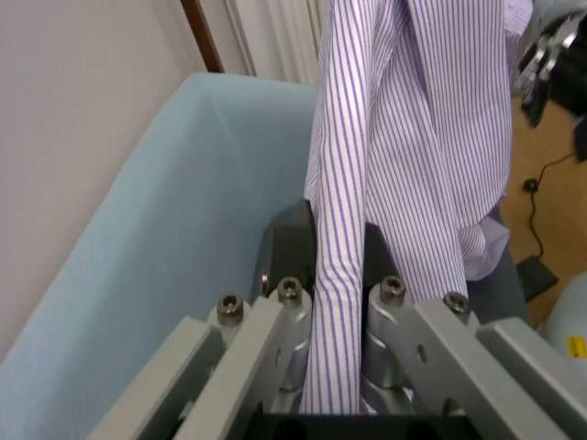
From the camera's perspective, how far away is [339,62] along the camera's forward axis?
119mm

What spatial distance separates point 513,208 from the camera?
45.52 inches

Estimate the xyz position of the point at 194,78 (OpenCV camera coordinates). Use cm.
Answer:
(-24.6, -27.7, 76.6)

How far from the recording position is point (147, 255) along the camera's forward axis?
52.7cm

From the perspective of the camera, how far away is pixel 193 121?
2.281 ft

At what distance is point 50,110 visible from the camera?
0.463 m

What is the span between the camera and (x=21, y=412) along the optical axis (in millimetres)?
355

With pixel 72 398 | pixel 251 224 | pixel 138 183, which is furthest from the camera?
pixel 251 224

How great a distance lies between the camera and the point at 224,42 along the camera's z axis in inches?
42.06

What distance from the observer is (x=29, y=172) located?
0.433 m

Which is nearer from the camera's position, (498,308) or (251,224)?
(498,308)

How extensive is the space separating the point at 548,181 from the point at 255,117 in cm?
117.9

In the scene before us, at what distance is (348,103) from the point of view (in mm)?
116

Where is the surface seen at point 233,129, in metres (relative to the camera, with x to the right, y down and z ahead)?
(-0.150, -0.181, 0.782)

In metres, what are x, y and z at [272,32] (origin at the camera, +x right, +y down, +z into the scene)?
(-0.069, -0.554, 1.160)

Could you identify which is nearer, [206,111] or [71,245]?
[71,245]

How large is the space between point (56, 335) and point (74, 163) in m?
0.218

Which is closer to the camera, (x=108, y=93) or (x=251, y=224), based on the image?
(x=108, y=93)

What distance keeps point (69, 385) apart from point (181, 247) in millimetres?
251

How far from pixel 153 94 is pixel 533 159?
143.7 cm

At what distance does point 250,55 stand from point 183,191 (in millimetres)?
729

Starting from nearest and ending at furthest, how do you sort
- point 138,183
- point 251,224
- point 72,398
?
1. point 72,398
2. point 138,183
3. point 251,224

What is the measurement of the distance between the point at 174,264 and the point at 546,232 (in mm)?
1254
